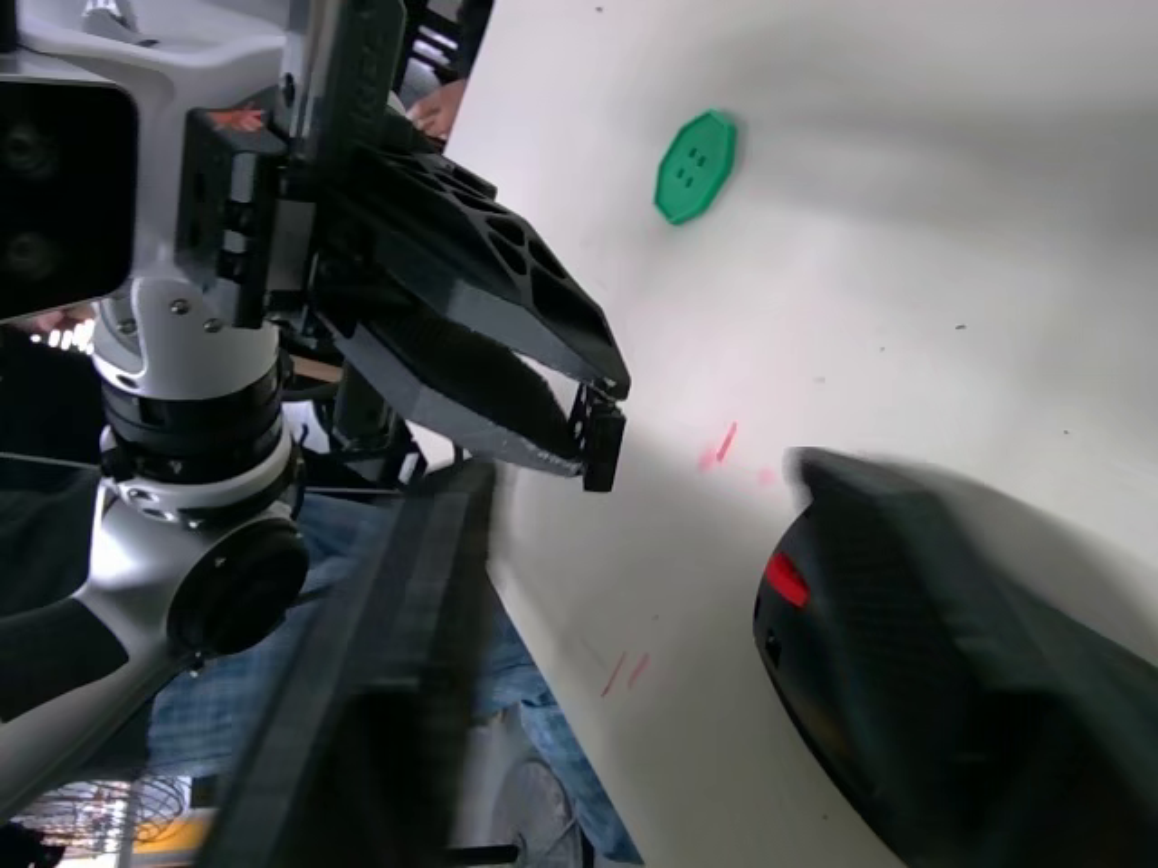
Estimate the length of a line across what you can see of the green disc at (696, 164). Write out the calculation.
True size ≈ 4.6 cm
Endpoints: (665, 218), (728, 113)
Size in pixels = sqrt((728 - 665)^2 + (218 - 113)^2) = 122 px
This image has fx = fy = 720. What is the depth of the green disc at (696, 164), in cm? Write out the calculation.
Distance from the camera = focal length * true size / size in pixels = 720 * 4.6 / 122 = 27.1 cm
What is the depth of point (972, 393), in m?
0.174
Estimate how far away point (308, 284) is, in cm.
14.5
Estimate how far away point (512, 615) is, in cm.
33.1
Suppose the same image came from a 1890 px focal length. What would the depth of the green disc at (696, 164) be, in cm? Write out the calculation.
Distance from the camera = focal length * true size / size in pixels = 1890 * 4.6 / 122 = 71.3 cm
